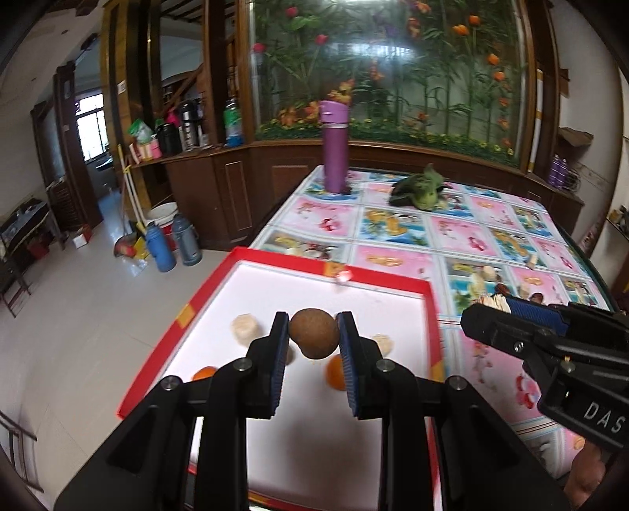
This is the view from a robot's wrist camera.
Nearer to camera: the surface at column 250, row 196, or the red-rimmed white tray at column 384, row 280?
the red-rimmed white tray at column 384, row 280

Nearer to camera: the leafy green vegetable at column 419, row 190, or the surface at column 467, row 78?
the leafy green vegetable at column 419, row 190

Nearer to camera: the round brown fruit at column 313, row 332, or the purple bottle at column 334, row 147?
the round brown fruit

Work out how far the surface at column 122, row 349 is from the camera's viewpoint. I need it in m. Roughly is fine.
0.97m

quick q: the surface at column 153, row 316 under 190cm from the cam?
yes

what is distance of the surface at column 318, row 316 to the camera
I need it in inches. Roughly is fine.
4in

